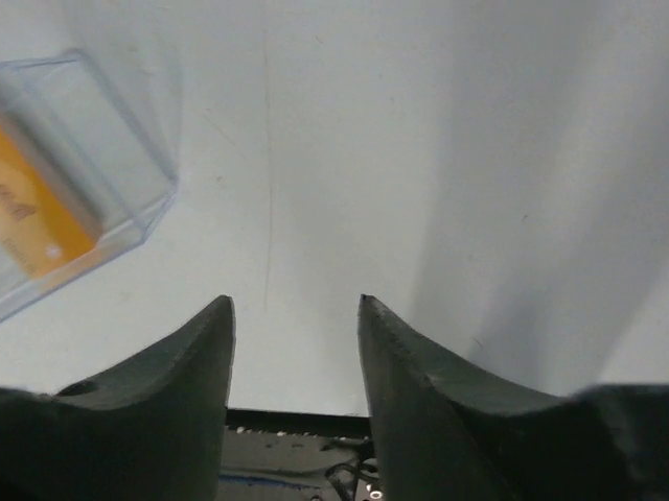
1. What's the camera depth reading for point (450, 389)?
7.5 cm
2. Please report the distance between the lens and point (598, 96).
24.8 cm
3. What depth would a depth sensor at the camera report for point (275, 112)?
24.4 cm
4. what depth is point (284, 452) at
36.4 cm
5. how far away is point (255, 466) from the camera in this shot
37.0 cm
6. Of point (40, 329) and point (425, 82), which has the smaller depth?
point (425, 82)
